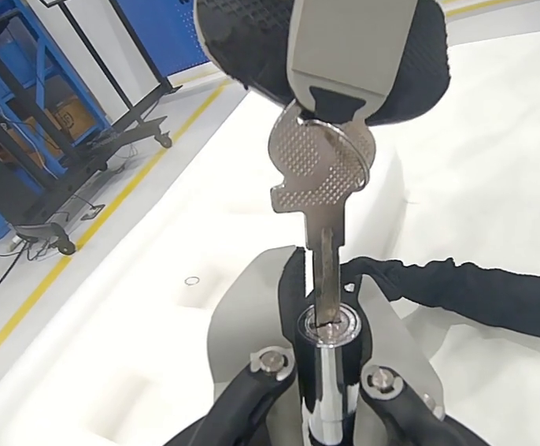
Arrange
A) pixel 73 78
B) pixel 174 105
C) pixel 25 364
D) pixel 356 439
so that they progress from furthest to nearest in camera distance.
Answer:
pixel 174 105 → pixel 73 78 → pixel 25 364 → pixel 356 439

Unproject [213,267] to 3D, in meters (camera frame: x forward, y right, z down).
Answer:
(0.296, -0.043, 0.034)

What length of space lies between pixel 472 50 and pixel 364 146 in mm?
530

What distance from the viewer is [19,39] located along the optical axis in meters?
2.645

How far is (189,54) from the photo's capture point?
11.404 feet

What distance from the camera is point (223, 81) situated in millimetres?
3319

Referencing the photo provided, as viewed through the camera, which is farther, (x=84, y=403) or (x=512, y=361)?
(x=84, y=403)

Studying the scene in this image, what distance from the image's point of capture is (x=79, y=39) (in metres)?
3.078

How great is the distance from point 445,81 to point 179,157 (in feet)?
7.875

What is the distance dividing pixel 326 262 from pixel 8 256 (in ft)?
9.002

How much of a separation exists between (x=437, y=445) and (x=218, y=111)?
9.388 ft

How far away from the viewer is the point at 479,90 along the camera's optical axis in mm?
416

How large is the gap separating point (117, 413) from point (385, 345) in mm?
202

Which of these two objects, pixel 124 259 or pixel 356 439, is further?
pixel 124 259

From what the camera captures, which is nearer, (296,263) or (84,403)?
(296,263)

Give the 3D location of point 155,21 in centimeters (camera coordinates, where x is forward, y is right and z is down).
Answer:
(338.6, -89.9, -159.2)

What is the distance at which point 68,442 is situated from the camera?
0.205 m

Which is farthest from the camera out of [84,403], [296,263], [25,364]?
[25,364]

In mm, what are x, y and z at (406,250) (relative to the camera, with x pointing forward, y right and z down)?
(271, 101, 20)

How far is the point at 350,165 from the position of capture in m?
0.088

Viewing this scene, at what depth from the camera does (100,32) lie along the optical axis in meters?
3.310

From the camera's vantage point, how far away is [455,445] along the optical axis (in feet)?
0.204

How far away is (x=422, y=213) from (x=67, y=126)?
10.057 ft
